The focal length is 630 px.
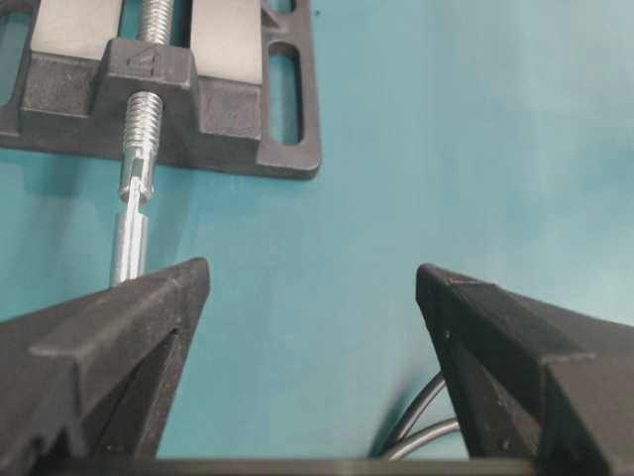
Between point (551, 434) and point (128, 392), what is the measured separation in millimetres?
84

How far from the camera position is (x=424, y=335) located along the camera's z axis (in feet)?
0.916

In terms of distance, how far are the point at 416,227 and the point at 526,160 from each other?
3.61 inches

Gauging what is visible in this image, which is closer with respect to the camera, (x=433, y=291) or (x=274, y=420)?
(x=433, y=291)

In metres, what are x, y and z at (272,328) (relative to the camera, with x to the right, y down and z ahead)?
(-0.014, 0.039, 0.261)

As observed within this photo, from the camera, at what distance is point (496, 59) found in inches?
15.45

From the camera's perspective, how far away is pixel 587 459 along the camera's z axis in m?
0.085

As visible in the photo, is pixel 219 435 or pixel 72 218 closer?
pixel 219 435

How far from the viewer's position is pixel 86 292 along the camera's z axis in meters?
0.247

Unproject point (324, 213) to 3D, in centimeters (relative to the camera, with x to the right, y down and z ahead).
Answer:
(0.9, -1.0, 29.7)

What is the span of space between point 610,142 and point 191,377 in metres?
0.292

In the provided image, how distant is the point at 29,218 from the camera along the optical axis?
0.255 metres

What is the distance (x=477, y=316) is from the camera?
121 millimetres

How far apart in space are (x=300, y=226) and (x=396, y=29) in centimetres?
16.1

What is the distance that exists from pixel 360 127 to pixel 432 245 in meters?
0.074

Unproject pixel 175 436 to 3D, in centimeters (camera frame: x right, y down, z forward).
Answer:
(-4.7, 7.4, 22.9)

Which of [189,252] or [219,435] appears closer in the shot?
[219,435]

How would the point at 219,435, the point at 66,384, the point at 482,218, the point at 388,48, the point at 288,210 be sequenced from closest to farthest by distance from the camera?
the point at 66,384 < the point at 219,435 < the point at 288,210 < the point at 482,218 < the point at 388,48

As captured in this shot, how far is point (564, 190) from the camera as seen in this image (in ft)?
1.148

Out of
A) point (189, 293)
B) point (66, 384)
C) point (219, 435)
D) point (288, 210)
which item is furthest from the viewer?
point (288, 210)

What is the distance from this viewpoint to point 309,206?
0.297m

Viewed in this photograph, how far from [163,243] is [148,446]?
0.489 ft

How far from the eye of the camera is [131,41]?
0.242 meters
